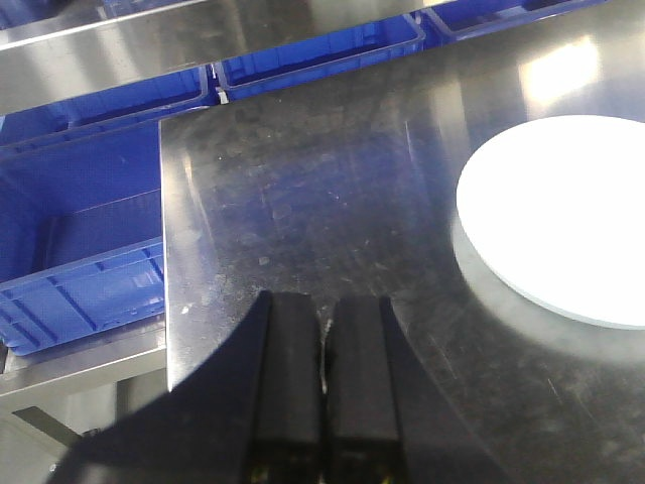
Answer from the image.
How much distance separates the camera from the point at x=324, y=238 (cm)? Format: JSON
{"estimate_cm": 37.7}
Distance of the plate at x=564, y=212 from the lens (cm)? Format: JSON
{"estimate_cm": 34.9}
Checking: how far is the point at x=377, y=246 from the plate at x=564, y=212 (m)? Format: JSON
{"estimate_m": 0.131}
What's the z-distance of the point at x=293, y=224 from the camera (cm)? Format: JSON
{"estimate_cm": 39.1}
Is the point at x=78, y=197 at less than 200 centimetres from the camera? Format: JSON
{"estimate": true}
